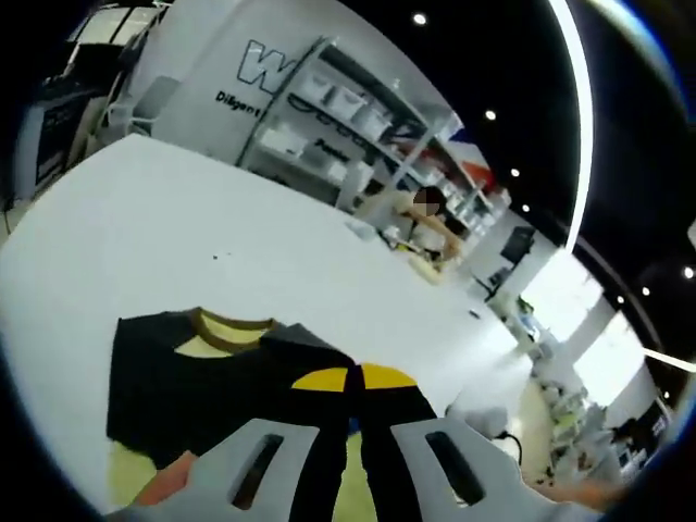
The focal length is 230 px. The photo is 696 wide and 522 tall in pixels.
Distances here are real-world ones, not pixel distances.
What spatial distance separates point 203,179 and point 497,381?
120.3cm

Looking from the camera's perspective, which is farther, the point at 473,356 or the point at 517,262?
the point at 517,262

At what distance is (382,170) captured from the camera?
3.027 metres

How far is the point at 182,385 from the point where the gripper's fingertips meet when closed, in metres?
0.191

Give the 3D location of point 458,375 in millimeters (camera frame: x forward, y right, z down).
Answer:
(541, 296, 324)

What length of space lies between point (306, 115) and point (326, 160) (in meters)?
0.628

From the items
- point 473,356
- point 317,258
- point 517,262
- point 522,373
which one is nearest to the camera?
point 317,258

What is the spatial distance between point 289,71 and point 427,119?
1756 millimetres

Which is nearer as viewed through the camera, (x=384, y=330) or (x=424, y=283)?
(x=384, y=330)

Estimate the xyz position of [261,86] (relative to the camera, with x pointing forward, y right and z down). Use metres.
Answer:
(1.708, -0.917, -1.749)

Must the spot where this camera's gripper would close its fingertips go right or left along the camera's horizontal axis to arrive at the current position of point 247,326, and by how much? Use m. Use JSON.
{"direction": "left", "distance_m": 0.152}

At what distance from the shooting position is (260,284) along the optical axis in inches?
15.82

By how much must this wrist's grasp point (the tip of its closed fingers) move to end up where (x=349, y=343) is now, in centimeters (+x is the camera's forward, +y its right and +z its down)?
(29.9, -0.3, 10.8)

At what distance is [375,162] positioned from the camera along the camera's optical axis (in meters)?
2.910

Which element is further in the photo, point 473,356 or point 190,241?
point 473,356

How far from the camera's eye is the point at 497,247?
484.2cm

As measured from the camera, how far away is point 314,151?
2470 mm

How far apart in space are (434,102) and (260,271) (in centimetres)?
337.8

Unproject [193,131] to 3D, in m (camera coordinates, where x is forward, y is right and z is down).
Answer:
(1.652, -1.618, -1.309)

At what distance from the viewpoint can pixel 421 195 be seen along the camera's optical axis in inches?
59.03

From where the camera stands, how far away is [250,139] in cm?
203.8

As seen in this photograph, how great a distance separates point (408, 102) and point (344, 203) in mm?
1332

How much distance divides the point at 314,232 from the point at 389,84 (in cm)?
188.3

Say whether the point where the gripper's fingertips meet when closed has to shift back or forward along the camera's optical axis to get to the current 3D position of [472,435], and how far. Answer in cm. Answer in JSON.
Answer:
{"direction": "back", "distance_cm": 7.5}

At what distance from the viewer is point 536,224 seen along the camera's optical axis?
14.552 feet

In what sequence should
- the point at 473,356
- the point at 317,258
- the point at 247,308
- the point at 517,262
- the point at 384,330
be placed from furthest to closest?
the point at 517,262, the point at 473,356, the point at 317,258, the point at 384,330, the point at 247,308

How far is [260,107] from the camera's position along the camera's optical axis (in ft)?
6.099
